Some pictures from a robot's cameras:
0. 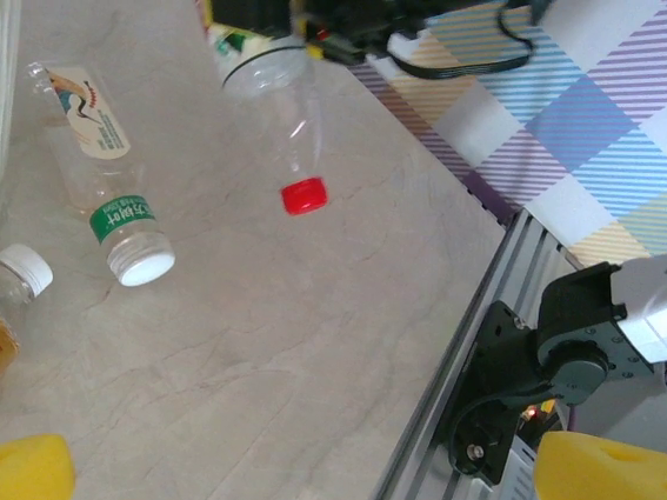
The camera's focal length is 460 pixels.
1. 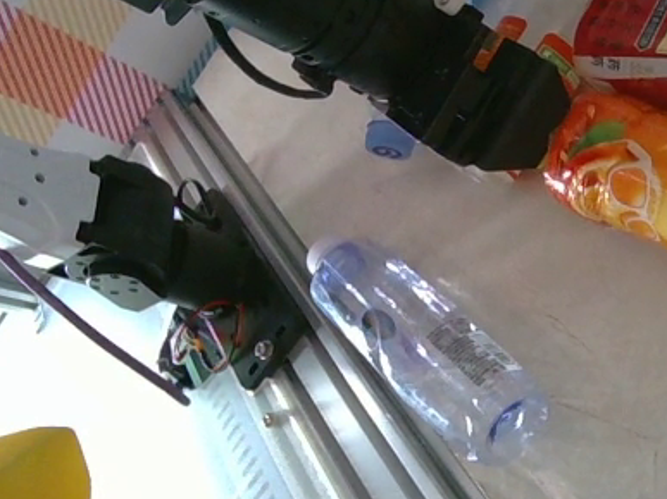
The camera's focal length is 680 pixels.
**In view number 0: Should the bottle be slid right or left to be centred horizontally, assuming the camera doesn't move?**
right

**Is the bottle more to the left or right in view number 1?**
right

